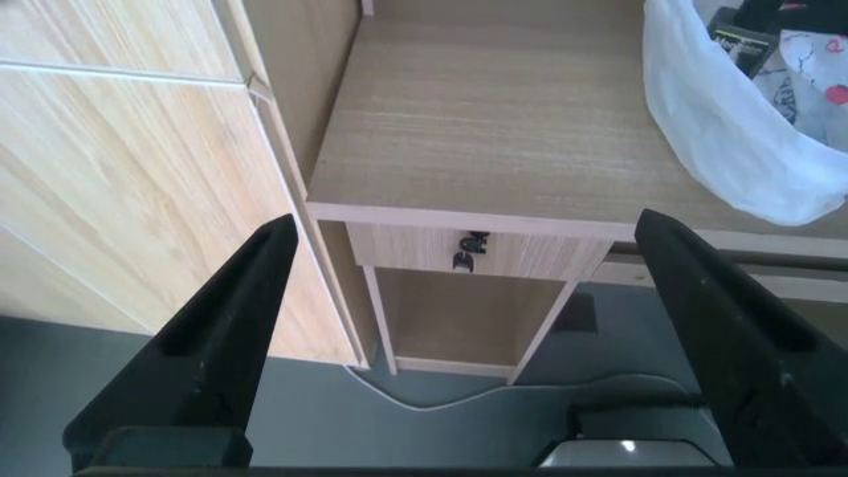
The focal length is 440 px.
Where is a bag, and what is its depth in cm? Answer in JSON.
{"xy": [763, 166], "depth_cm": 35.6}
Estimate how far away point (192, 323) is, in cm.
8.9
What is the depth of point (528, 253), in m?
0.488
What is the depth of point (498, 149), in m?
0.457
